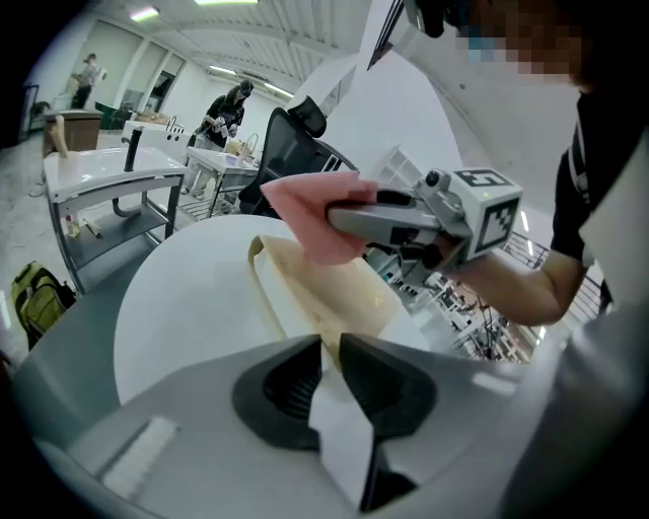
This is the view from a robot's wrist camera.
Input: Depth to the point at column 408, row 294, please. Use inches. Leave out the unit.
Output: 132
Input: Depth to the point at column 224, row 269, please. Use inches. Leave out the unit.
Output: 6
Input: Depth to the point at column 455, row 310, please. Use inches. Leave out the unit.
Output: 174
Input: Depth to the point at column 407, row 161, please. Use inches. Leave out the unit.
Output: 85
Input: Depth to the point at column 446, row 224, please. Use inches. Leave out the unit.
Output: 5
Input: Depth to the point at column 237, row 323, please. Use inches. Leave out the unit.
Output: 5
